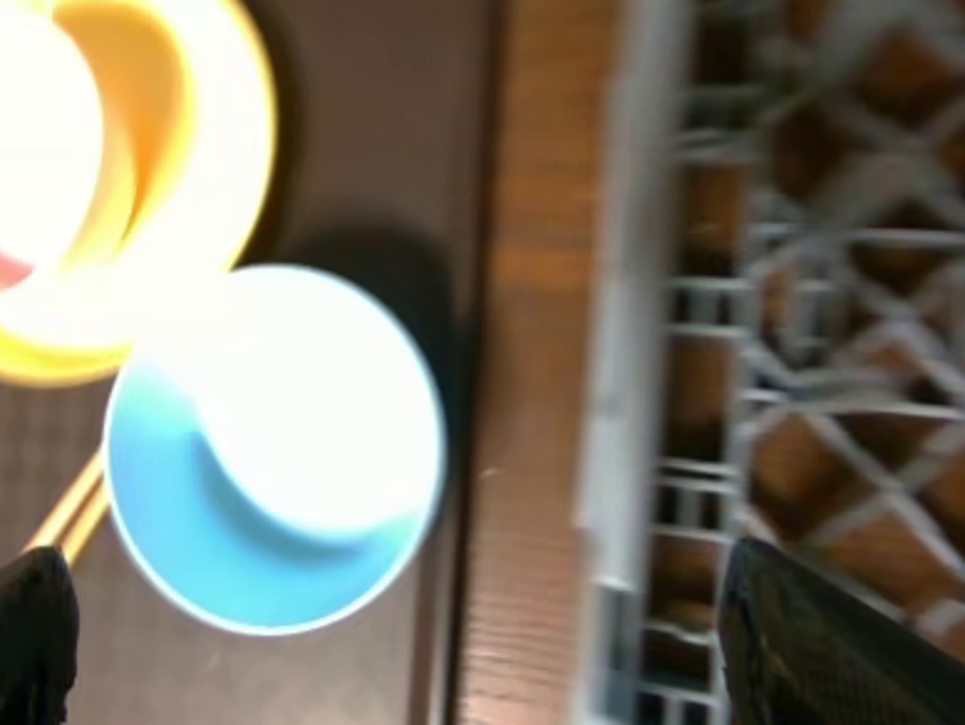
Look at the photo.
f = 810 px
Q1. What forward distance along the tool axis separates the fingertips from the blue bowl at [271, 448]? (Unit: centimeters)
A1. Close to 18.8 cm.

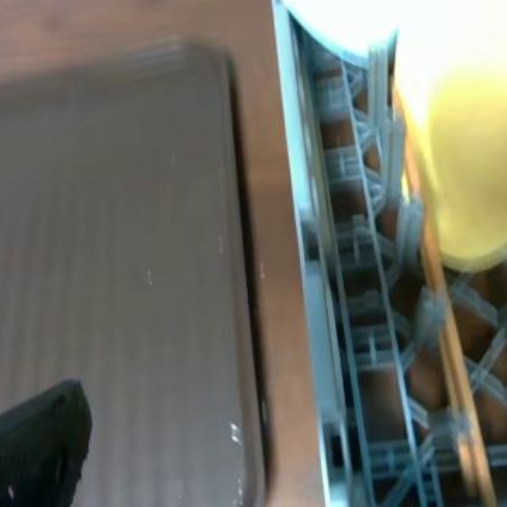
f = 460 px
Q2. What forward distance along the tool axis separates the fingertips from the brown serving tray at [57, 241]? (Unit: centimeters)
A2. Close to 25.4 cm.

